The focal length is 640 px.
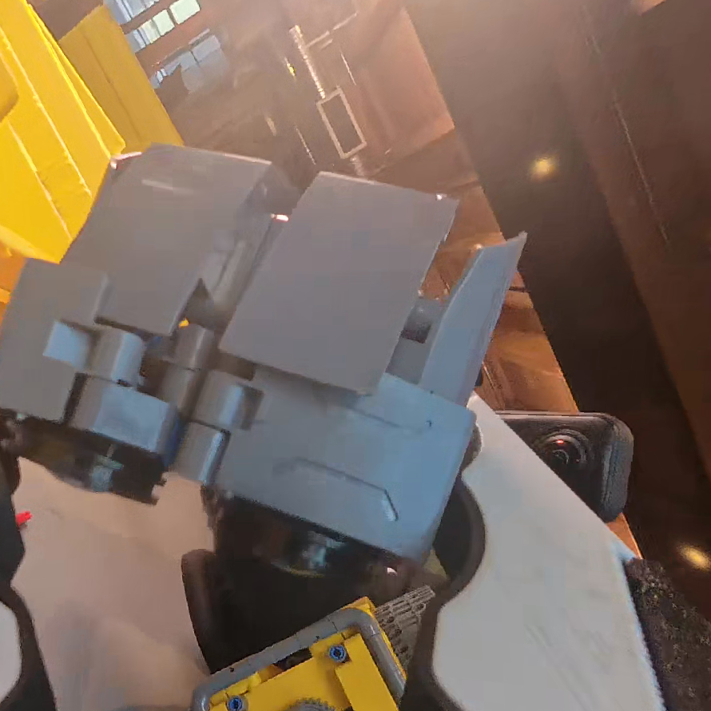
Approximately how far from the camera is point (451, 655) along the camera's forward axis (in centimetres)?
7.4

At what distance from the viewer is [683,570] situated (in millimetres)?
5022

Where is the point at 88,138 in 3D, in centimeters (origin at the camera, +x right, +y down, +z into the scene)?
(-19.4, -15.1, 46.1)

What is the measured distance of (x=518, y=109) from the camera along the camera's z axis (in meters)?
4.15

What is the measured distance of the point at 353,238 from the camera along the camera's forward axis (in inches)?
4.24

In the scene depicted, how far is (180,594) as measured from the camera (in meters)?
0.42

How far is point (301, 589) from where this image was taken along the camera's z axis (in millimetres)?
382

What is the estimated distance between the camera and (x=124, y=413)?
9.4cm

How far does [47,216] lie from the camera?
0.44 m

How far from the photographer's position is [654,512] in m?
4.93
